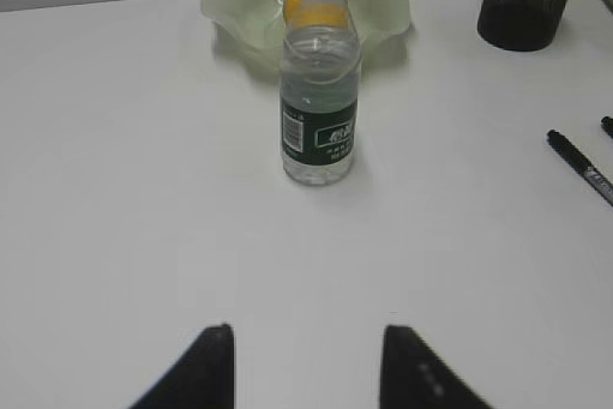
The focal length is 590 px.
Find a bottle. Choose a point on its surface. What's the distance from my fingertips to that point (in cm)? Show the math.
Where the fingertips would meet: pixel (306, 384), depth ≈ 12.0 cm
Bottle: pixel (320, 60), depth ≈ 39.2 cm
Forward = object depth - fingertip depth = 39.2 - 12.0 = 27.2 cm
Right of the fingertips ≈ 1.6 cm
Down from the fingertips ≈ -13.5 cm
Straight-line distance = √(forward² + right² + down²) = √(27.2² + 1.6² + (-13.5)²) = 30.4 cm
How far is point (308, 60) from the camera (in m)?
0.392
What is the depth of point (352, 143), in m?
0.463
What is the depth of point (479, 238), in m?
0.437
